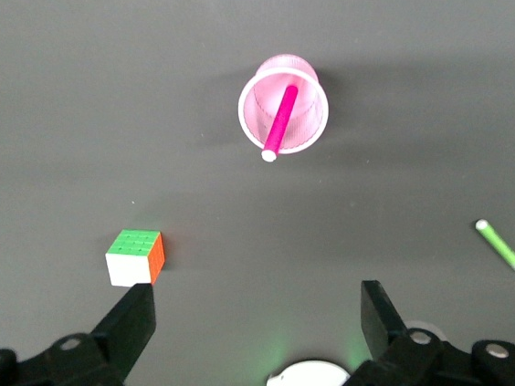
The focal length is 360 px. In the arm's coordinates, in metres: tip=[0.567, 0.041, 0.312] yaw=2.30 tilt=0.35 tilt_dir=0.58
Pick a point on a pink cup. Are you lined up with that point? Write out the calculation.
Pink cup: pixel (299, 130)
Spot straight below the gripper: (282, 139)
Gap right in the image ≈ 0.018 m
Gap up in the image ≈ -0.005 m, after correcting for the viewing angle (in raw pixels, the point is above the landing spot)
Image right, in the arm's axes = (cos(yaw), sin(yaw)) = (cos(2.30), sin(2.30)) = (-0.666, 0.746)
Image up, in the arm's axes = (-sin(yaw), cos(yaw)) = (-0.746, -0.666)
Move = gap right × image right + gap up × image up = 0.018 × (-0.666, 0.746) + (-0.005) × (-0.746, -0.666) = (-0.008, 0.017) m
New position = tip + move = (0.567, 0.041) + (-0.008, 0.017) = (0.559, 0.058) m
Length of the move = √((-0.008)² + 0.017²) = 0.019 m
Lined up (within 0.02 m)? 0.019 < 0.02, so yes
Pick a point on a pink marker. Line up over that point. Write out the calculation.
Pink marker: pixel (283, 114)
Spot straight below the gripper: (282, 139)
Gap right in the image ≈ 0.000 m
Gap up in the image ≈ 0.020 m
Image right, in the arm's axes = (cos(yaw), sin(yaw)) = (cos(2.30), sin(2.30)) = (-0.666, 0.746)
Image up, in the arm's axes = (-sin(yaw), cos(yaw)) = (-0.746, -0.666)
Move = gap right × image right + gap up × image up = 0.000 × (-0.666, 0.746) + 0.020 × (-0.746, -0.666) = (-0.015, -0.013) m
New position = tip + move = (0.567, 0.041) + (-0.015, -0.013) = (0.552, 0.028) m
Length of the move = √((-0.015)² + (-0.013)²) = 0.01985 m
Lined up already (within 0.02 m)? 0.01985 < 0.02, so yes
